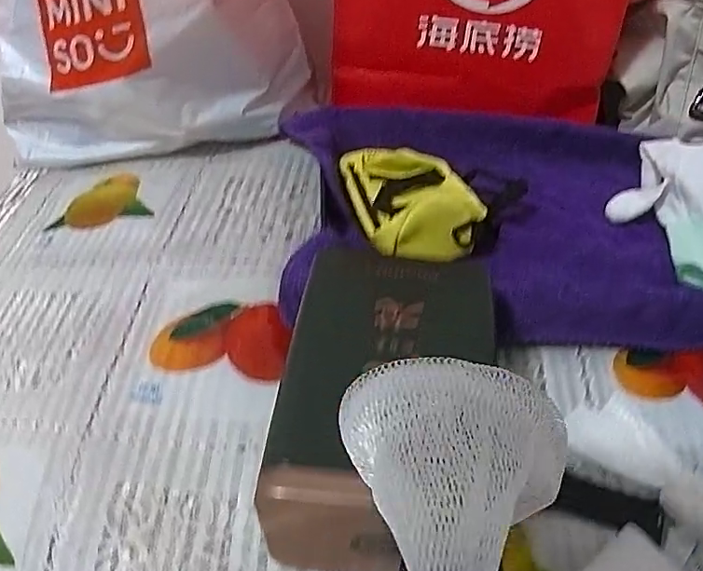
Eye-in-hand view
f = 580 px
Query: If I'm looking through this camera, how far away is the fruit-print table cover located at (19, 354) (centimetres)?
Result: 28.6 cm
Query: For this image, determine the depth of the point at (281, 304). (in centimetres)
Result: 29.2 cm
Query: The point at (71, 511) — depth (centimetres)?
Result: 21.7 cm
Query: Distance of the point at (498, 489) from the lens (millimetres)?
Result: 95 mm
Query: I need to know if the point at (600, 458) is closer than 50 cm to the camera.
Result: yes
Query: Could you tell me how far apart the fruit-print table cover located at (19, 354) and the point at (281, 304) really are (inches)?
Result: 6.2 in
